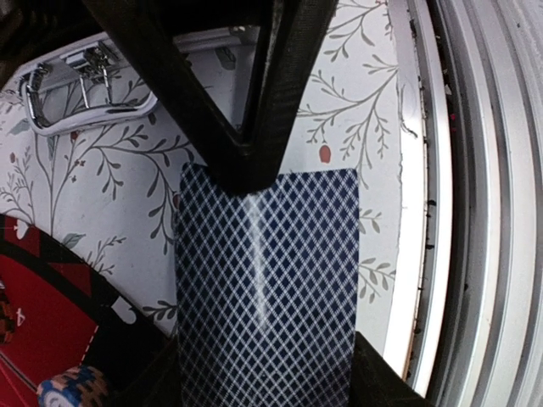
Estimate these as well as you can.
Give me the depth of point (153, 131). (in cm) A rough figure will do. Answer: 14
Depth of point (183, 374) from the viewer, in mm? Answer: 74
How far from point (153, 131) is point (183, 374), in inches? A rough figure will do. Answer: 4
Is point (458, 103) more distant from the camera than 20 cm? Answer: no
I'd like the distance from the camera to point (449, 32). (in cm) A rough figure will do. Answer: 15
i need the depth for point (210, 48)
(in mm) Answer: 143
